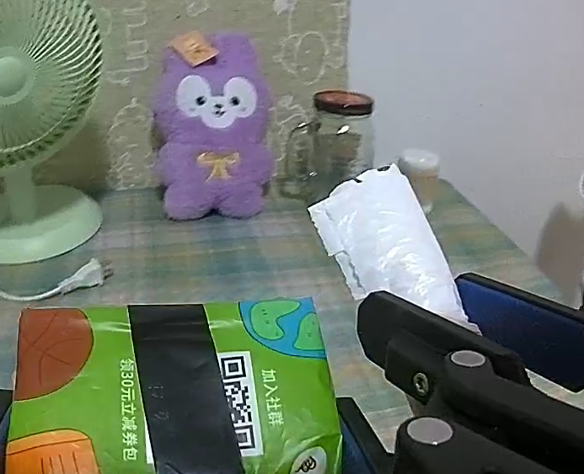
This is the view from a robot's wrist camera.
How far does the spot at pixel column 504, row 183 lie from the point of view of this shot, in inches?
Approx. 33.0in
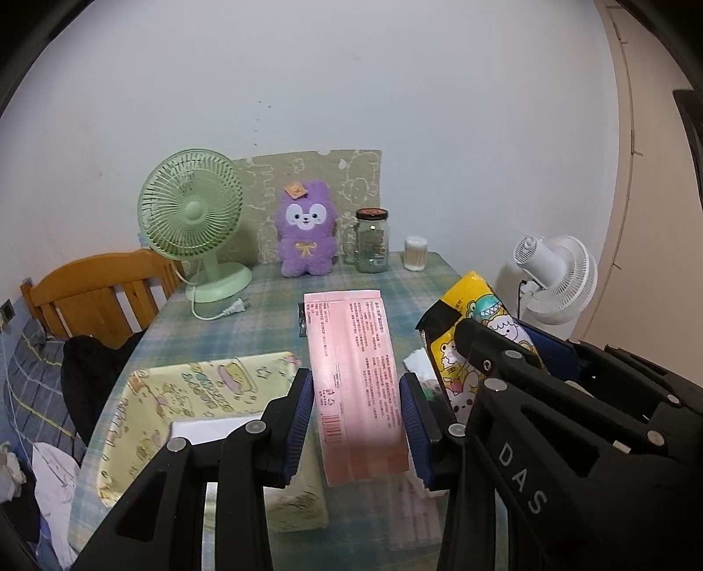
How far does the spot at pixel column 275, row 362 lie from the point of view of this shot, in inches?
Approx. 10.2in
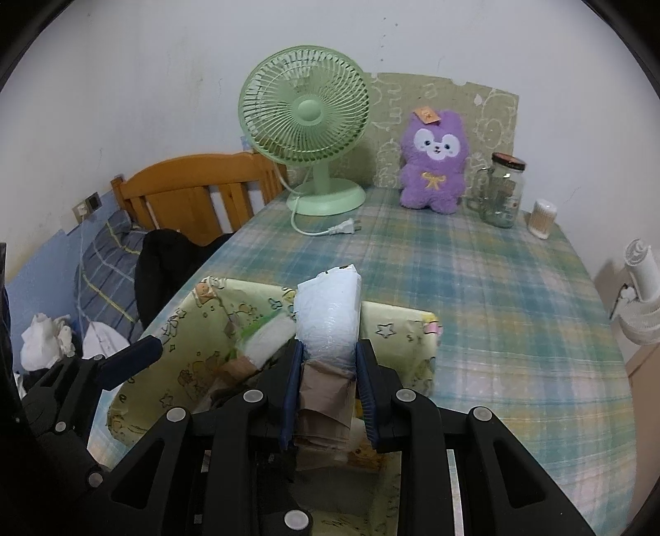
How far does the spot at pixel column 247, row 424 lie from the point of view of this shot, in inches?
Approx. 2.6in
